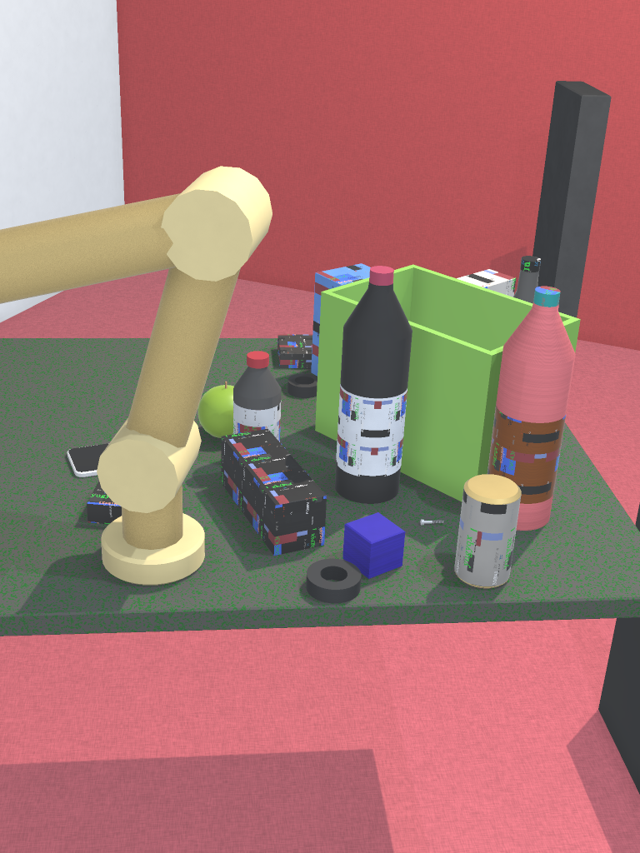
What's the range from the camera to the bottle located at <373, 394>?
Answer: Depth: 4.5 ft.
How far does the camera sit from point <112, 240>?
Answer: About 3.5 ft.
Compare the depth of point <142, 450> and point <471, 416>; which is closer to the camera?
Answer: Point <142, 450>, by the look of it.
farther from camera: point <249, 417> or the can located at <487, 531>?
Answer: Point <249, 417> is more distant.
Which is closest to the camera between point <460, 271> and point <206, 430>?
Answer: Should be point <206, 430>.
Can you estimate how far point <471, 416> is from the can located at <487, 531>?
Answer: Looks like 0.7 ft.
